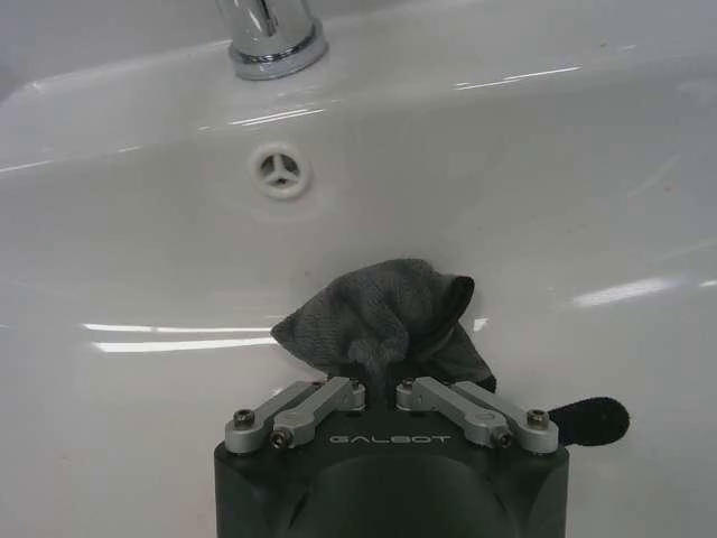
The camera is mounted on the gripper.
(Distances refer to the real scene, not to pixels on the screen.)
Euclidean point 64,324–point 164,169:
13 cm
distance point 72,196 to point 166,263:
6 cm
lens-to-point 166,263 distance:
25 cm
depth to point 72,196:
23 cm
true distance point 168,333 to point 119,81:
15 cm
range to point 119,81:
25 cm
